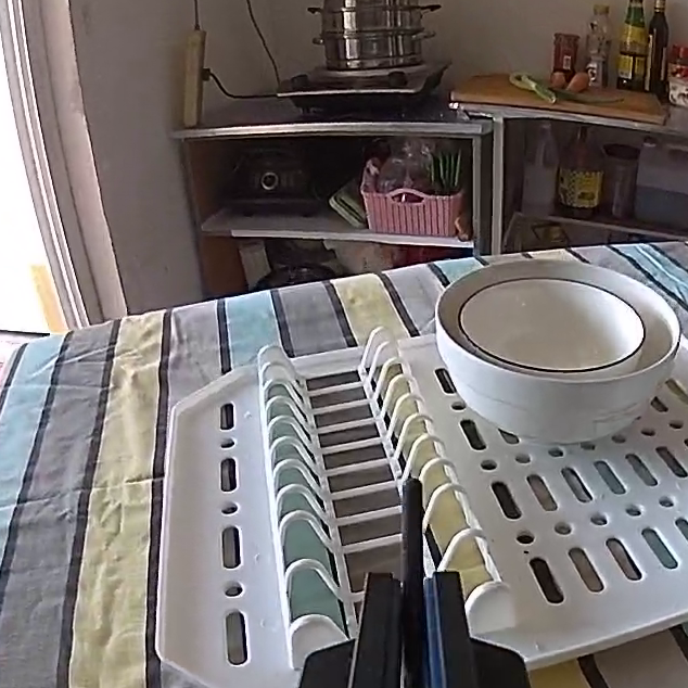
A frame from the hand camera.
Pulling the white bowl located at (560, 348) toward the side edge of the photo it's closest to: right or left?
right
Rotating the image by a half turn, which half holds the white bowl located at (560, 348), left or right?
left
